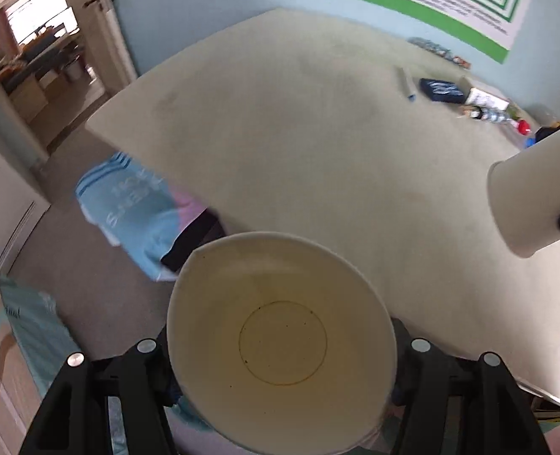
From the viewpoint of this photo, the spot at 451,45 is 17.5 inches away.
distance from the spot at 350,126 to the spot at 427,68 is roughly 13.7 inches
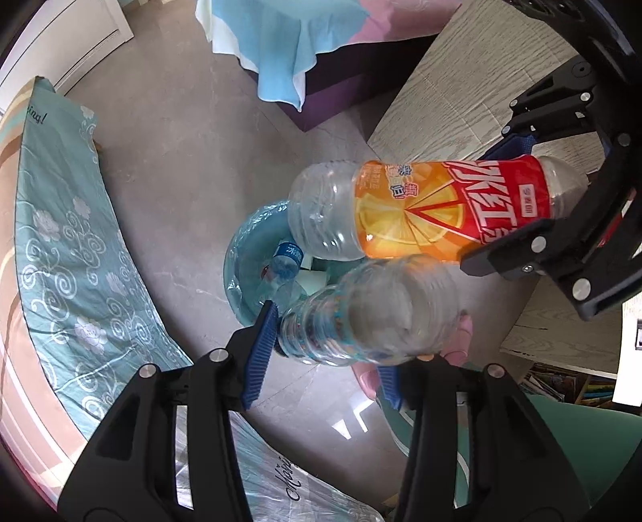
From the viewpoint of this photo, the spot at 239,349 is 3.2 inches away.
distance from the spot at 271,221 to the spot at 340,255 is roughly 11.7 inches
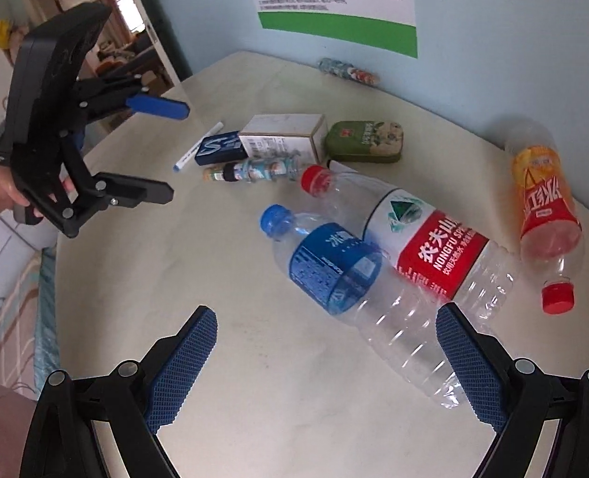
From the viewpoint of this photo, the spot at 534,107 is 8.3 inches away.
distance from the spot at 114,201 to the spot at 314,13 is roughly 19.9 inches
